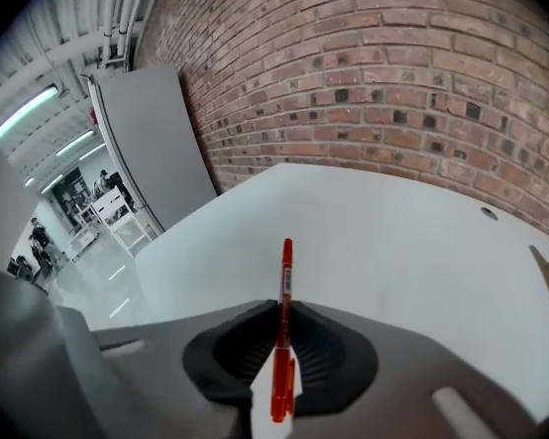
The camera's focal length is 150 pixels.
Give me the depth of the pen @ (x=285, y=272). Give it in inches.
4.8

Please report the distance between the lens and the point at (x=164, y=204). Give it in inches.
35.7

For this image, determine the depth of the point at (x=191, y=258). Give it in inches.
10.6

Please tell me the depth of the point at (x=252, y=288) as seen from the camera. Give it in inches.
8.0

So how far away from us is the point at (x=208, y=161) in this picture (inches)?
45.5

I'd like the distance from the camera to the point at (x=252, y=318). Give it in inches.
3.2

How far back from the lens is the point at (x=399, y=326) (inches)?
4.5

From the viewpoint of this shot, is the point at (x=385, y=231) under 4 in away? Write 1 for yes and 0 for no.
0

